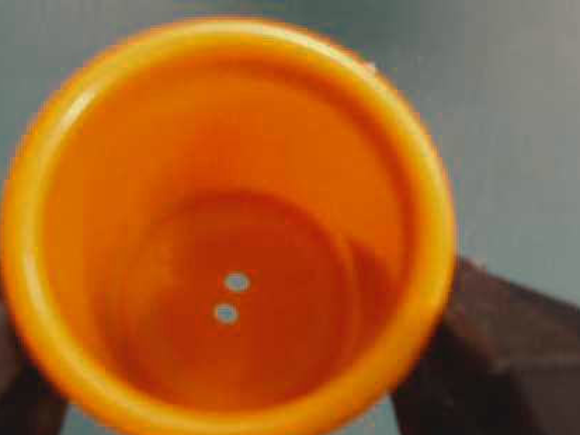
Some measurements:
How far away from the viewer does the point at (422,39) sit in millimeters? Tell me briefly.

Estimated at 303 millimetres.

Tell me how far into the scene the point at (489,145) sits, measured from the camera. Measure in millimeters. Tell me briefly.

Roughly 292 millimetres.

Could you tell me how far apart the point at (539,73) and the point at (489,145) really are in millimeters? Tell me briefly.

I'd say 33 millimetres.

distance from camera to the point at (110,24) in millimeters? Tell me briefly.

It's roughly 295 millimetres from the lens.

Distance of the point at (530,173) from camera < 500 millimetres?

yes

